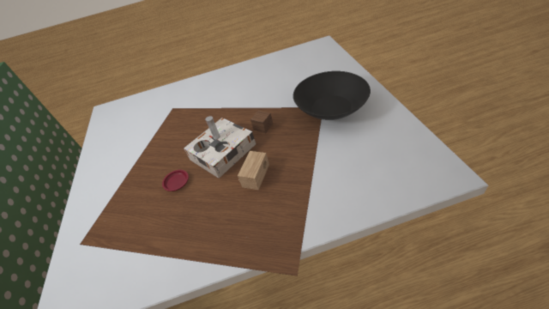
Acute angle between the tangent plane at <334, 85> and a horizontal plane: 45 deg
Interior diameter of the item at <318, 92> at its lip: 18.0 cm
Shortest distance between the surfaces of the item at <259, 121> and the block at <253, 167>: 9.7 cm
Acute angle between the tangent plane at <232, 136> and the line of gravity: 90 deg
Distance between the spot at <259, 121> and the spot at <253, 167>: 14.9 cm
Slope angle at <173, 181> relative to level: 1 deg
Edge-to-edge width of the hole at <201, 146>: 4.1 cm
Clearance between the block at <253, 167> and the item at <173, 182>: 12.8 cm
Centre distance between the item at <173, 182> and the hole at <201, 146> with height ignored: 9.1 cm
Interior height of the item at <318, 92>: 4.7 cm
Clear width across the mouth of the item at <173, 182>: 5.3 cm
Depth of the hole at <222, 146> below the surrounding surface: 1.0 cm
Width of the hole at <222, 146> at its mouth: 3.6 cm
